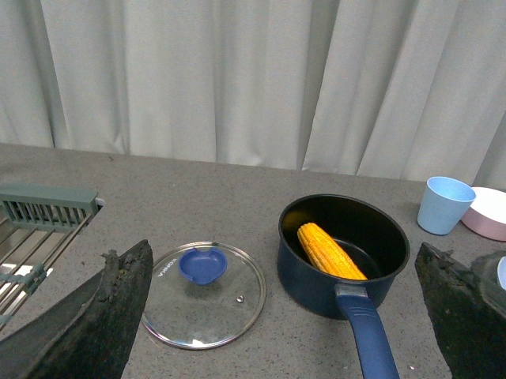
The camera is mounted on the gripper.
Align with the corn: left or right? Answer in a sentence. The corn is positioned to the gripper's right.
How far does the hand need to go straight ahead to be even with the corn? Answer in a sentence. Along the tool axis, the corn sits beyond the tool tip by 23.5cm.
